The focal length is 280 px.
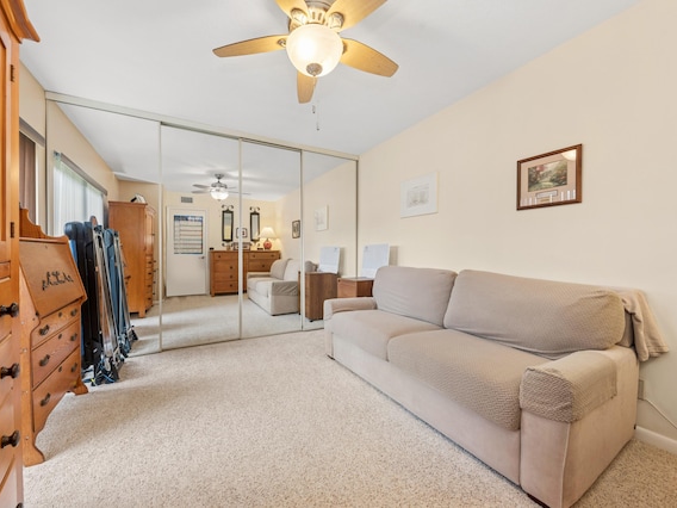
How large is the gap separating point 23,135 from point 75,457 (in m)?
2.33

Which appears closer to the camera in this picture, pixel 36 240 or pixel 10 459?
pixel 10 459

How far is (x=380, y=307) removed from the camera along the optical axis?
2850 mm

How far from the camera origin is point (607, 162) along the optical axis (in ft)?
6.00

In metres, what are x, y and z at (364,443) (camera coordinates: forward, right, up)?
(1.59, 0.14, -1.07)

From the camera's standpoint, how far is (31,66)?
2004 millimetres

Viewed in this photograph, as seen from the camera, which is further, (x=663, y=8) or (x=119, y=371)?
(x=119, y=371)

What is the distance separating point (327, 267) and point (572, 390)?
3.27 m

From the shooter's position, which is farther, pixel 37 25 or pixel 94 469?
pixel 37 25

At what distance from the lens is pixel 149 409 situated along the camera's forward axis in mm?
1821

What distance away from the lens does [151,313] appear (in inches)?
166

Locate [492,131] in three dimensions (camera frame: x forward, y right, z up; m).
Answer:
(2.42, 1.29, 1.03)

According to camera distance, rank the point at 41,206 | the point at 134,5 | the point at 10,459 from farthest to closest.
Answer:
the point at 41,206 > the point at 134,5 > the point at 10,459

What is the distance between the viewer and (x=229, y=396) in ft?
6.61

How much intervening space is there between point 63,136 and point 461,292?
3984mm

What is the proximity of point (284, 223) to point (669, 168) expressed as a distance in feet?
12.4

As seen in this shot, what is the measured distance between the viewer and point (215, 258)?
3.90 meters

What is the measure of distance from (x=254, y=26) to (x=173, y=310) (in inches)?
153

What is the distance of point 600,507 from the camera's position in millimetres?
1238

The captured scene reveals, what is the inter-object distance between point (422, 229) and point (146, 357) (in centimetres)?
315

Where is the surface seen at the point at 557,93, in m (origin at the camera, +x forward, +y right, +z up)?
(2.03, 1.52, 1.12)

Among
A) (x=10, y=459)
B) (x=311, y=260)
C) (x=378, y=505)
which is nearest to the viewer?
(x=10, y=459)

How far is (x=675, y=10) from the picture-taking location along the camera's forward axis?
159 cm
